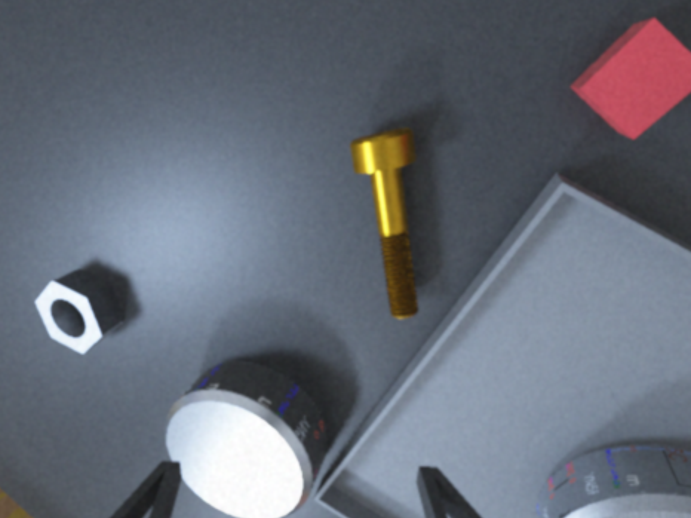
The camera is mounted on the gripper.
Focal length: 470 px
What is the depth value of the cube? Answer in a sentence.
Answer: By my estimate, the cube is 13.1 cm from the camera.
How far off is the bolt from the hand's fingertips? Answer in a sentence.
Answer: The bolt sits 10.8 cm from the gripper's fingertips.
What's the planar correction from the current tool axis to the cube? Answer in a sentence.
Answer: The horizontal and vertical correction to target the cube is 9.4 cm right and 7.6 cm up.
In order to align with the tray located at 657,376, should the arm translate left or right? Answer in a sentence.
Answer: In the photo, the tray is found to the right of the gripper.
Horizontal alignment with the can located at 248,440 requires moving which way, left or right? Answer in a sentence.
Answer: The lateral correction needed for the can located at 248,440 is to the left.
